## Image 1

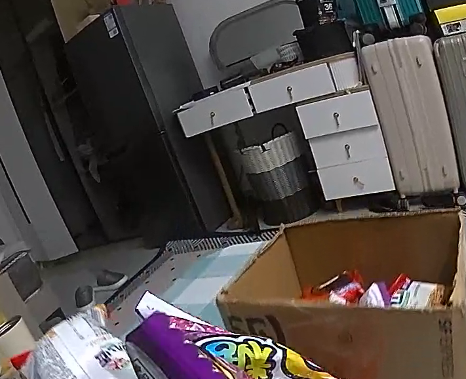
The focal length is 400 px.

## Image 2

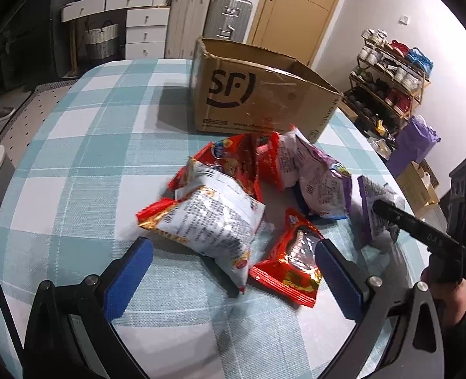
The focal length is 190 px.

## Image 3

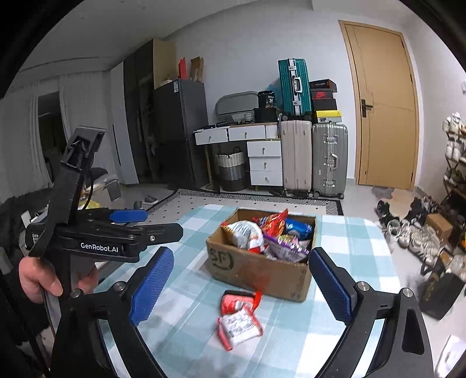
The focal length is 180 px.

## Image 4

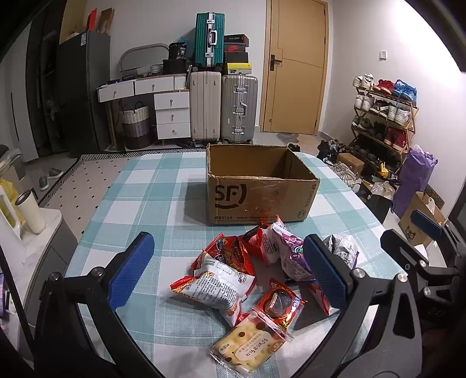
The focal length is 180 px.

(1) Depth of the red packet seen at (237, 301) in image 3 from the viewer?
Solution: approx. 0.26 m
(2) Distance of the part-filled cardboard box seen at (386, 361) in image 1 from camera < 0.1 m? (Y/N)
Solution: N
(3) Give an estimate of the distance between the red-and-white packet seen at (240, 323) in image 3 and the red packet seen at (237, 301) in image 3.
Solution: approx. 0.05 m
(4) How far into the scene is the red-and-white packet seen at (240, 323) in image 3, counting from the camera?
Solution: approx. 0.22 m
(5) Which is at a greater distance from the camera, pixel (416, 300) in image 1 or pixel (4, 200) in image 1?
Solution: pixel (4, 200) in image 1
